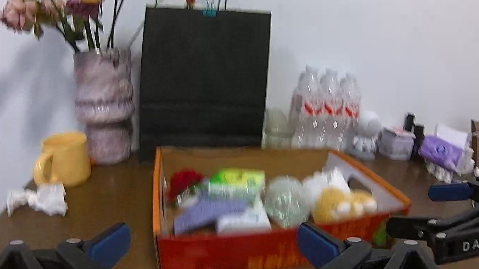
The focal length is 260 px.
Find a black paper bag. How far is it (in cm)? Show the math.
Location: (205, 83)
Endpoints: (140, 82), (266, 88)
Size in the image = √((266 - 140)² + (88 - 82)²) = 126 px
Real size ≈ 25.0 cm
Distance from the camera = focal length · real size / size in the image = 260 · 25.0 / 126 = 51.6 cm
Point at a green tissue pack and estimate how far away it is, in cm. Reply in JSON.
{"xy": [238, 181], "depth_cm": 32.4}
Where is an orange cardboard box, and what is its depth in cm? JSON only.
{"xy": [251, 258], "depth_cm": 24.7}
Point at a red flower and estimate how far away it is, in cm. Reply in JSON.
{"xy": [184, 183], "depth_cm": 36.9}
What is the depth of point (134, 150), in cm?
60.9
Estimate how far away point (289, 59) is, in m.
0.608
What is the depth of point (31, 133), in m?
0.590
